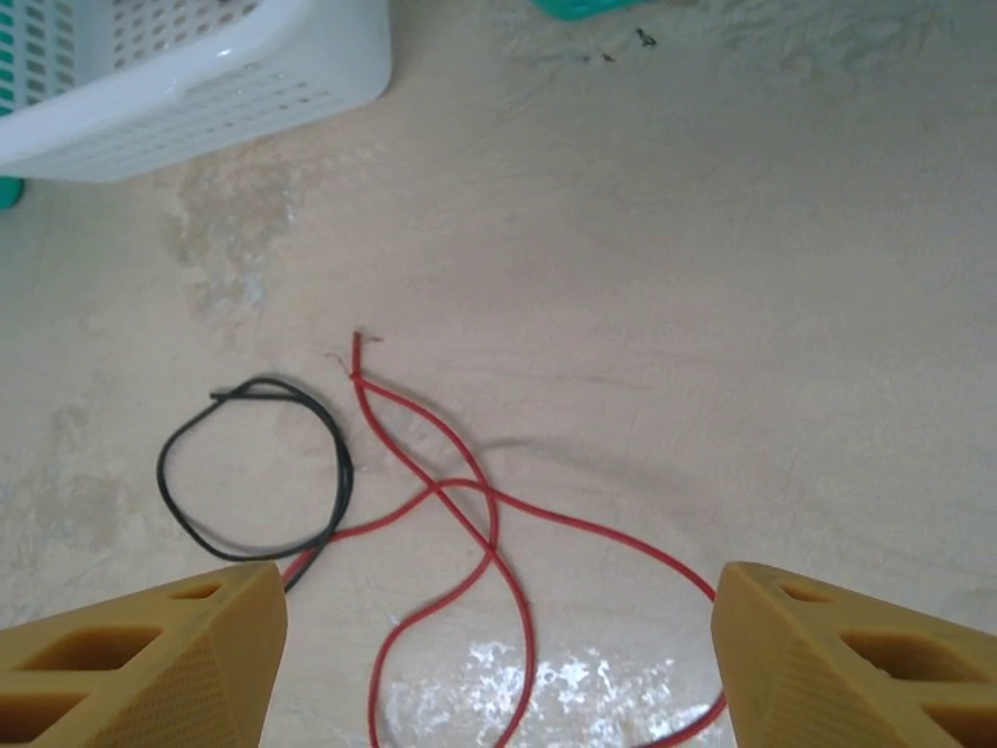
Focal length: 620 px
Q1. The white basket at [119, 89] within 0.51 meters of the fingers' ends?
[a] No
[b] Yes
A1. b

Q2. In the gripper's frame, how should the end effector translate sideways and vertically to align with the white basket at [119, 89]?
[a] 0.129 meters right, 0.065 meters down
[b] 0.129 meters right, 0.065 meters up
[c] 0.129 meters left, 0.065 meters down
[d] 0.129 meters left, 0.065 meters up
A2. d

